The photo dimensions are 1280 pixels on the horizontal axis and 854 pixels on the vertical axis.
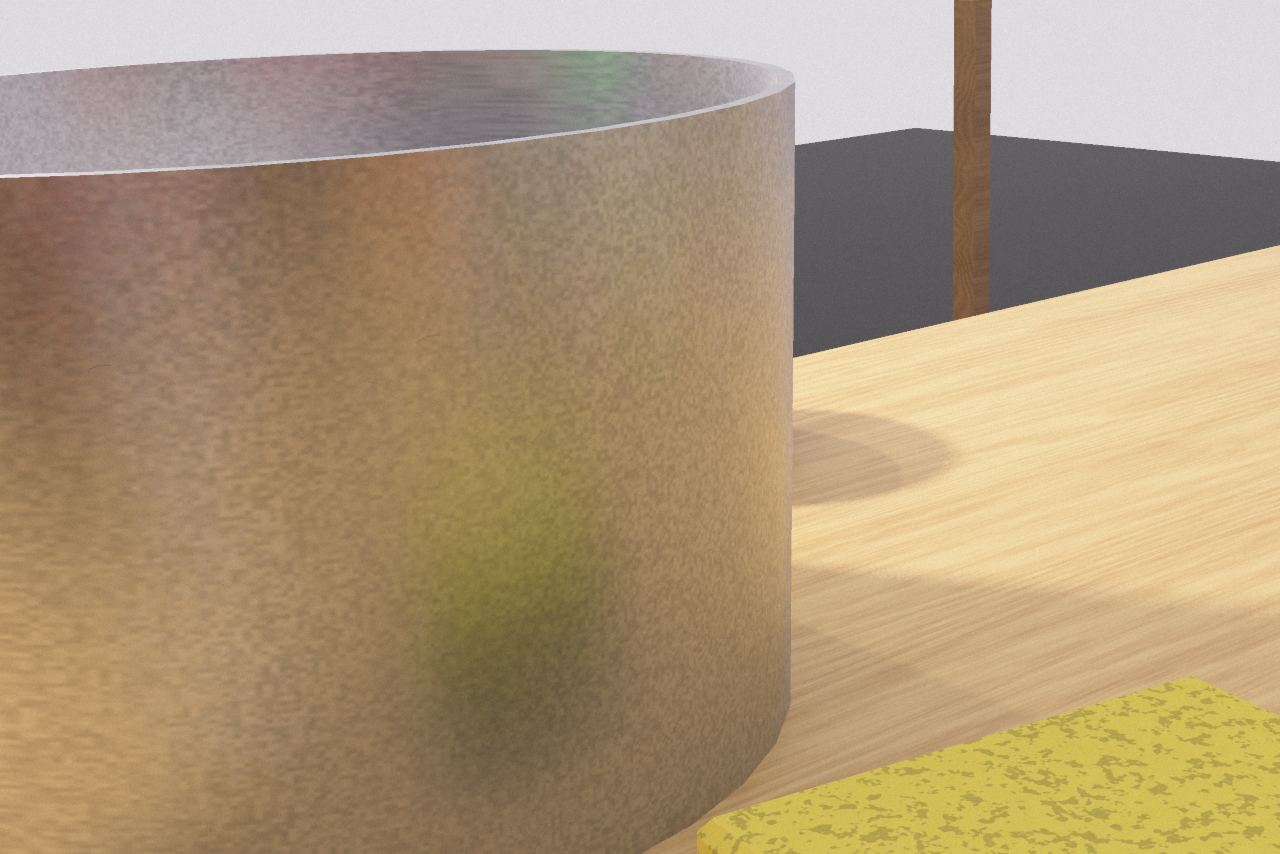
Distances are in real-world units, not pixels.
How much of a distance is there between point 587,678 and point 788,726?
0.071 meters

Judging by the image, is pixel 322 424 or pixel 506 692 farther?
pixel 506 692

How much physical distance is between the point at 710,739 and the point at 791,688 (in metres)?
0.053

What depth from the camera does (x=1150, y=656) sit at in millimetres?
368

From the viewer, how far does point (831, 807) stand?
239 millimetres

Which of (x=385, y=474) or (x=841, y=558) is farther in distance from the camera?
(x=841, y=558)

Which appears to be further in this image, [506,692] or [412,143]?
[412,143]

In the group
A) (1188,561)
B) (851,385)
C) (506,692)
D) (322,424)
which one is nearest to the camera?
(322,424)

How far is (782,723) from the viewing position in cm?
34.4

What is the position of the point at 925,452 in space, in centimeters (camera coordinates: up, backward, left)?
(-0.7, -50.7, -7.7)

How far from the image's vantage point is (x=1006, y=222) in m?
4.598

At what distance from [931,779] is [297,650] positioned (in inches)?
3.47

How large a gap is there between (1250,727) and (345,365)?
0.433ft

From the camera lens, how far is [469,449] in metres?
0.263

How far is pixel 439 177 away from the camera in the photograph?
251mm

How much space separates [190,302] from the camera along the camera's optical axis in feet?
0.807

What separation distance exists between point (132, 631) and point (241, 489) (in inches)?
1.01

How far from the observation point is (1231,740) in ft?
0.830

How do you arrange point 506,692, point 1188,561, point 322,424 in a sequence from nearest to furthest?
1. point 322,424
2. point 506,692
3. point 1188,561

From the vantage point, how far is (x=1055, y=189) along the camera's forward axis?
5.063 meters

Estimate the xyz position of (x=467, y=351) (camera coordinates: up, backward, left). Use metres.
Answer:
(0.010, -0.260, 0.024)

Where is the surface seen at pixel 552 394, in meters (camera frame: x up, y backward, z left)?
(0.005, -0.269, 0.012)

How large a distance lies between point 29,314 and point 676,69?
177 millimetres
